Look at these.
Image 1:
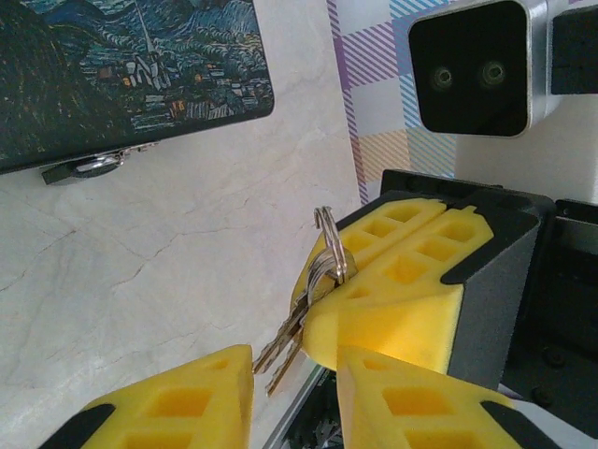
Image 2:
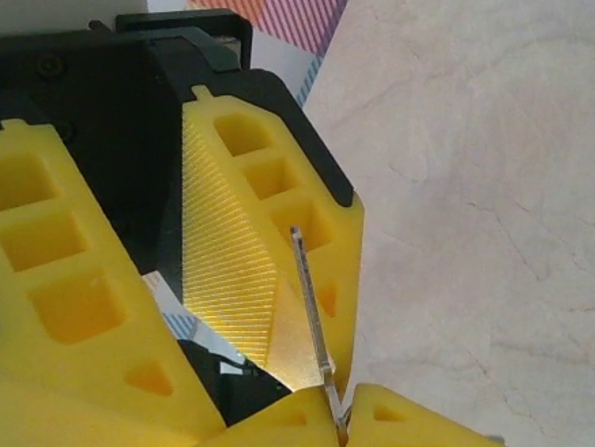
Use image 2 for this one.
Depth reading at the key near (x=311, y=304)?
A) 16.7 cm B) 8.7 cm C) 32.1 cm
B
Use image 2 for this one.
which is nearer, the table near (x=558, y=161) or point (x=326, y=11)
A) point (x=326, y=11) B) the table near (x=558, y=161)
B
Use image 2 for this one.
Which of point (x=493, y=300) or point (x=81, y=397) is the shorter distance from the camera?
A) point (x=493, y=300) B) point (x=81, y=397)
B
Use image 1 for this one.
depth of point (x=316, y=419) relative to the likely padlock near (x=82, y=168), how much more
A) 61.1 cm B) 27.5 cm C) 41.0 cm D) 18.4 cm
B
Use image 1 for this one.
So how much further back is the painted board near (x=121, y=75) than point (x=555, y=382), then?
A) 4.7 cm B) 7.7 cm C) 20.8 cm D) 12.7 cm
A
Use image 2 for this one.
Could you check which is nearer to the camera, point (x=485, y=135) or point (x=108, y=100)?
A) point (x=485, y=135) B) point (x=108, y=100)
B
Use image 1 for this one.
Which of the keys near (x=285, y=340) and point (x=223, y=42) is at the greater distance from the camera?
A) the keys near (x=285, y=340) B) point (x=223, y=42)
B
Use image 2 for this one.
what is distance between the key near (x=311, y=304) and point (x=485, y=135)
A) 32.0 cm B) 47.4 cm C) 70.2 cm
A
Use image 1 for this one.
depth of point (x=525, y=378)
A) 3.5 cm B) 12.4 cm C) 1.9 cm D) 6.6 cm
B
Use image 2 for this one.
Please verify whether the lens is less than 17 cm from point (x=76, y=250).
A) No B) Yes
B
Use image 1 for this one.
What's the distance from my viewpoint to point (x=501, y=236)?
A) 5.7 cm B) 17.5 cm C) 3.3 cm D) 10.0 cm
D
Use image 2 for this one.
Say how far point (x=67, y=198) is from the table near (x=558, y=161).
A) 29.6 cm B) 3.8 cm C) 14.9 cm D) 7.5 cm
A
